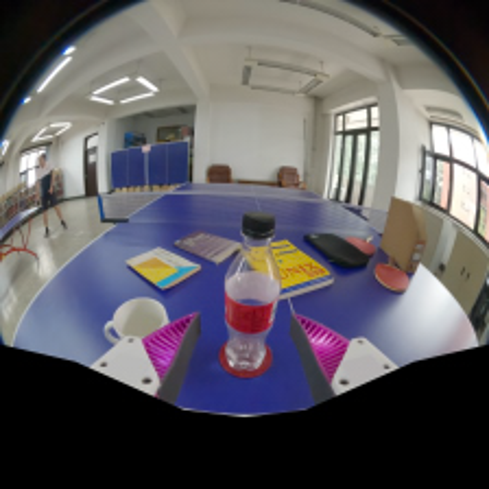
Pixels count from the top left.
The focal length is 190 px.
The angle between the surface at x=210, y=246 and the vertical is 89 degrees.
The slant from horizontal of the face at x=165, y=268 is 4 degrees.
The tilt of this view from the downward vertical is 64 degrees.
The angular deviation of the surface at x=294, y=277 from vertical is 89 degrees.
